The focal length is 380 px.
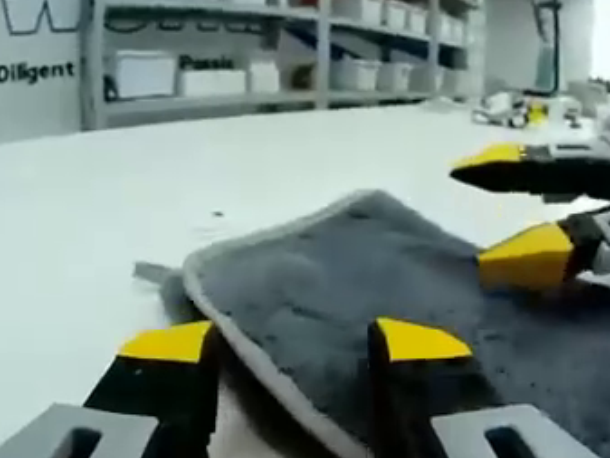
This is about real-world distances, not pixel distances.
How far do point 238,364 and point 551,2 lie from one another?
2.377 m

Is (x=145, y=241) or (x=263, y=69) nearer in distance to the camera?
(x=145, y=241)

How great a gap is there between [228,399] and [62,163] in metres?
0.497

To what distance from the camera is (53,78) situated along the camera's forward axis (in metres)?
1.847

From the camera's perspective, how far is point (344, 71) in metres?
2.943

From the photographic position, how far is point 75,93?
1984 millimetres

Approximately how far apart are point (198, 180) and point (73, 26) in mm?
2189

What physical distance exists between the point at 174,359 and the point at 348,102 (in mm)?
3257

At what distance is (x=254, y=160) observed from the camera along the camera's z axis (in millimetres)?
548

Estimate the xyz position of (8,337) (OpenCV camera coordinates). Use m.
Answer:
(-0.160, 0.070, 0.161)

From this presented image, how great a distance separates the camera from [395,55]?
368.0cm

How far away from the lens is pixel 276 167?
20.04 inches

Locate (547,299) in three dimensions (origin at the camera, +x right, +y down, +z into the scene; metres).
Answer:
(0.136, 0.046, 0.185)

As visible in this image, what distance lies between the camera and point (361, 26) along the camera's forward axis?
8.468 feet

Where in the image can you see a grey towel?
[571, 366]

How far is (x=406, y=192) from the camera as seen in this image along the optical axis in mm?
426

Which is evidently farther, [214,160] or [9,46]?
[9,46]

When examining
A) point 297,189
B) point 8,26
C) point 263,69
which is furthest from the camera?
point 263,69
